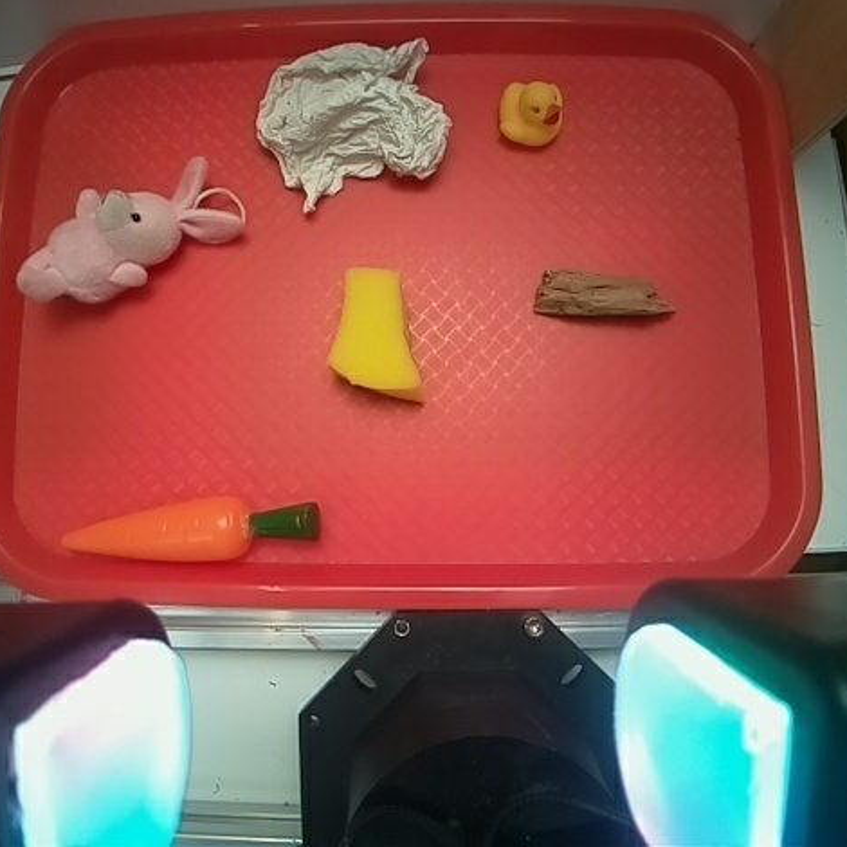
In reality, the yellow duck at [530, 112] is 0.032 m wide.
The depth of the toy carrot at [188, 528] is 0.274 m.
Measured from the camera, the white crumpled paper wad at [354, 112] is 0.286 m away.
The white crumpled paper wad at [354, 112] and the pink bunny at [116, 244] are 0.131 m apart.
